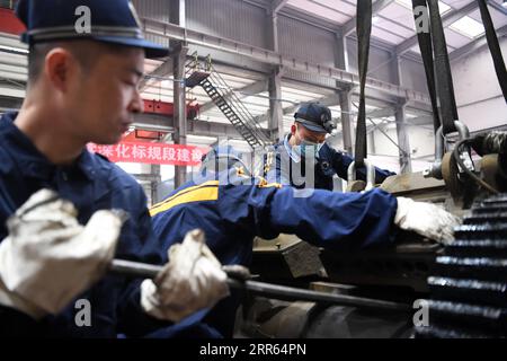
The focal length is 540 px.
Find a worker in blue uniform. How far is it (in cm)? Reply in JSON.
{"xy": [283, 214], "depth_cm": 155.2}
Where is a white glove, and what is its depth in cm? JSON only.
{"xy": [185, 281], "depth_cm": 107.4}
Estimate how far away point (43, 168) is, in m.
1.197
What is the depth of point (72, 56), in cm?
111.9
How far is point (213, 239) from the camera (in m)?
1.671
